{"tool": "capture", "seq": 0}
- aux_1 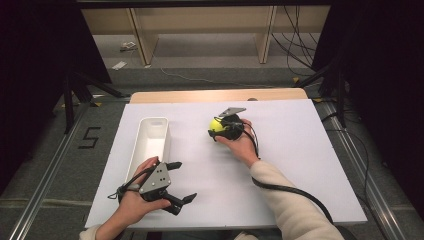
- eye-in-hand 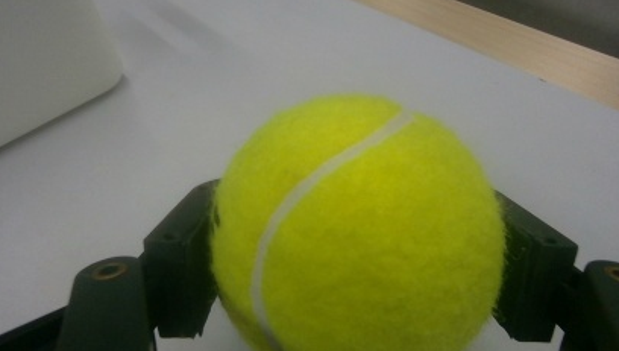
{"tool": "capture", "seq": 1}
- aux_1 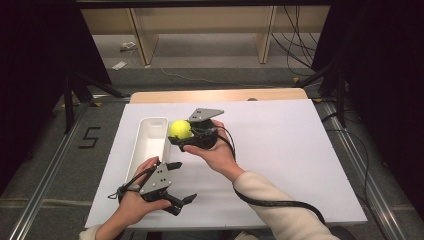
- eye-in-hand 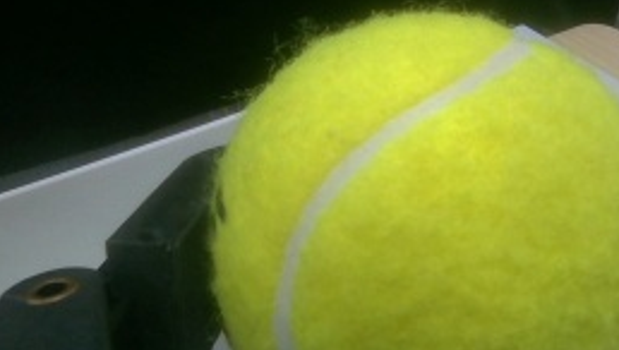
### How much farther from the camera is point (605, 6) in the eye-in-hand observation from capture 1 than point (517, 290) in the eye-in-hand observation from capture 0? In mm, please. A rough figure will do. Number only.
1218

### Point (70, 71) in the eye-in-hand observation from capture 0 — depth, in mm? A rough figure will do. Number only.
177

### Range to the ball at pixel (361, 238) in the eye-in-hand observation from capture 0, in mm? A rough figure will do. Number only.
50

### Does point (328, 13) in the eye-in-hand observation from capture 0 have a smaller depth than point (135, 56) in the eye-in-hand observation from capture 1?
Yes

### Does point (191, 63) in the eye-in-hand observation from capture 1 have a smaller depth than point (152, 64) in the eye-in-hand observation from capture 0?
No

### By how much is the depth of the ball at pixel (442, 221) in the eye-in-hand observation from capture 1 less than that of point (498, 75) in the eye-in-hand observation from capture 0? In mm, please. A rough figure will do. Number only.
162

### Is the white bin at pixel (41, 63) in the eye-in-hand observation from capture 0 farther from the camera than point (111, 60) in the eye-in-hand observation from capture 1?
No

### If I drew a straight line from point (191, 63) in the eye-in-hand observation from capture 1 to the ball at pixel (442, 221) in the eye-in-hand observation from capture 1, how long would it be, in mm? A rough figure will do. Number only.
1140

